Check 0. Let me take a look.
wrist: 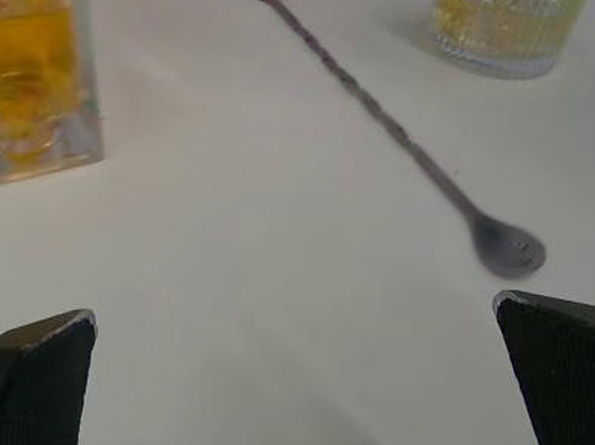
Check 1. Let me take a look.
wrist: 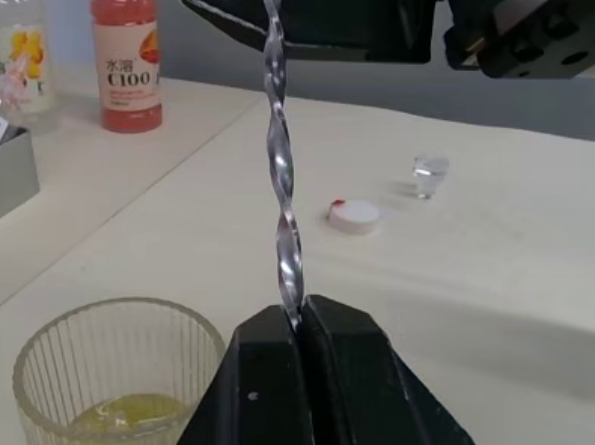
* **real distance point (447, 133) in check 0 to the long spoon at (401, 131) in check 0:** 0.021 m
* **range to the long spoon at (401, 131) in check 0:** 0.263 m
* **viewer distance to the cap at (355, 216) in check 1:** 0.460 m
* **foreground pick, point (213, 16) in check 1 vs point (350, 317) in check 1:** point (350, 317) in check 1
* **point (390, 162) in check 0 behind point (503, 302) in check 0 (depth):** 0.136 m
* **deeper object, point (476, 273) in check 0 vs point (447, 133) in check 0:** point (447, 133) in check 0
